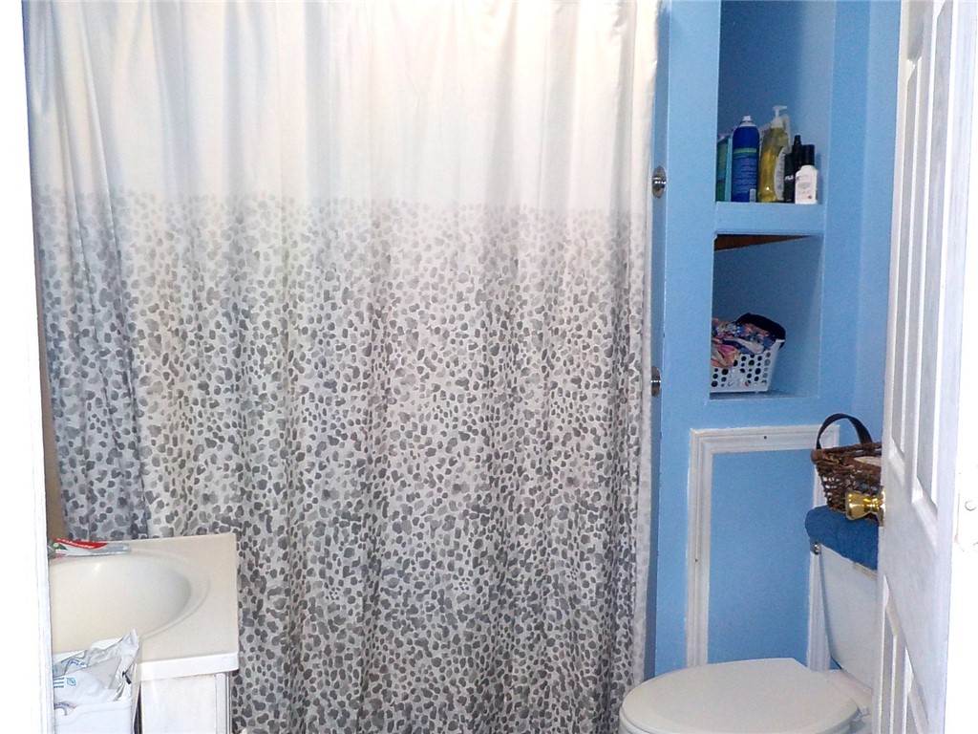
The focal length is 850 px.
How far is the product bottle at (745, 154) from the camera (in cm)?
206.1
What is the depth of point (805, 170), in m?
2.063
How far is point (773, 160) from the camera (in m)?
2.062
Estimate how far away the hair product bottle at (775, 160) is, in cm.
208.9
